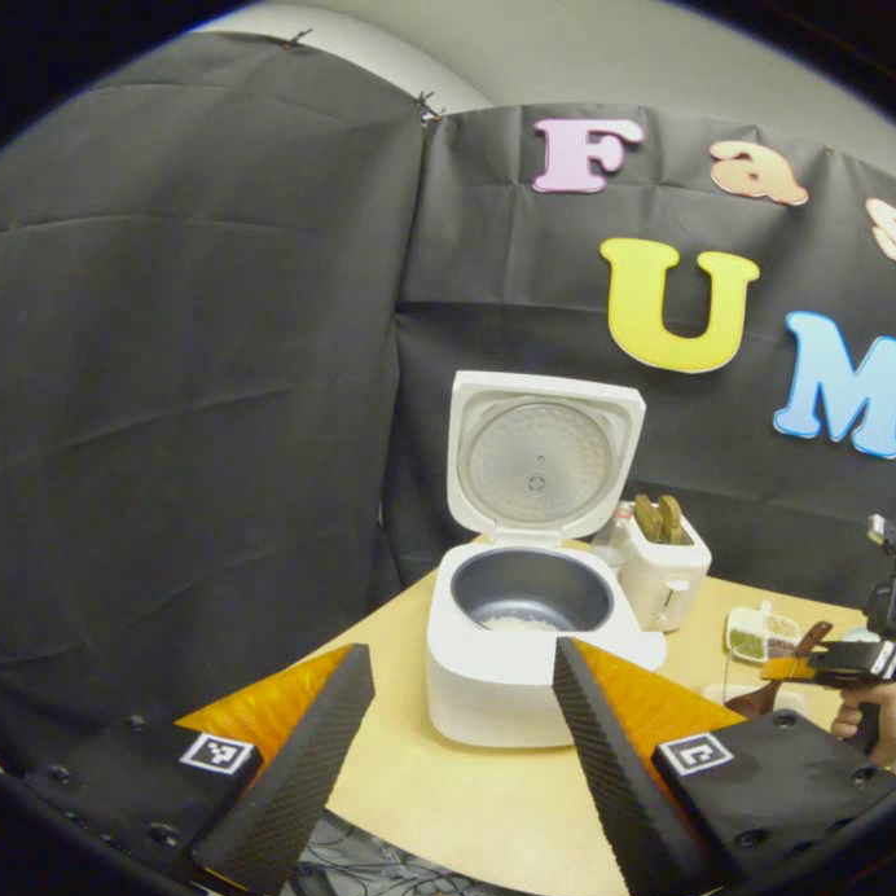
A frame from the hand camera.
**Set the gripper width for the lid located at [545, 431]: how wide is it? (Unit: centimetres)**
about 25.5 centimeters

**Depth to the lid located at [545, 431], please. (Unit: centimetres)**
about 54.0 centimeters

